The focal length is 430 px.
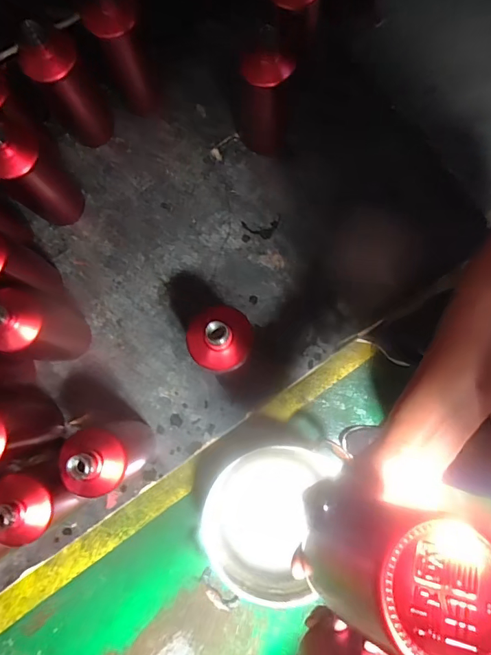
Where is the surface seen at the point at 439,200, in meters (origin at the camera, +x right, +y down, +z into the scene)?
(0.325, -0.213, 0.728)

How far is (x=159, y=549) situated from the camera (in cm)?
115.3

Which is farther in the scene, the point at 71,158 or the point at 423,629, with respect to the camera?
the point at 71,158

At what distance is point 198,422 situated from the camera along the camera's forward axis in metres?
0.671

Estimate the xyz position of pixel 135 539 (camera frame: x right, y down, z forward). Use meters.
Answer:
(-0.294, 0.568, 1.153)

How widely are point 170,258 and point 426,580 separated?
0.585 m

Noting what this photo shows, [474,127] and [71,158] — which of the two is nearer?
[71,158]

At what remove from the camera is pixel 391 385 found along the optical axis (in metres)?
1.230

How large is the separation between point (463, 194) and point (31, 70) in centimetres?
67.0

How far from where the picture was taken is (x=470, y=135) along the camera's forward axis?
126.0cm

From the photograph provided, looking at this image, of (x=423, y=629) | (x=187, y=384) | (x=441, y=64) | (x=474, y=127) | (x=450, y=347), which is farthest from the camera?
(x=441, y=64)

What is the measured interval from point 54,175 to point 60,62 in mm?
154

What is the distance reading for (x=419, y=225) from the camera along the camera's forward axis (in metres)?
0.727

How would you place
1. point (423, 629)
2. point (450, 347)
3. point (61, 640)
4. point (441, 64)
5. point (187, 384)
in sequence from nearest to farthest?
1. point (423, 629)
2. point (450, 347)
3. point (187, 384)
4. point (61, 640)
5. point (441, 64)

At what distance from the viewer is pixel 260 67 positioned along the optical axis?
555 millimetres

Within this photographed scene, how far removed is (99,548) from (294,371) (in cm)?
85.2

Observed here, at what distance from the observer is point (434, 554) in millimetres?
221

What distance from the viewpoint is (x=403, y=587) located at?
0.701ft

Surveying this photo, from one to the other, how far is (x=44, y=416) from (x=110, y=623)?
0.809 metres

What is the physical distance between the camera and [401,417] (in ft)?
1.170

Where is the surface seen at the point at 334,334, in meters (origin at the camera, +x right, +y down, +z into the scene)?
(0.142, 0.011, 0.690)

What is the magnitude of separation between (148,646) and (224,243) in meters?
1.070

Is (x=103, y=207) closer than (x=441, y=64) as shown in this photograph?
Yes
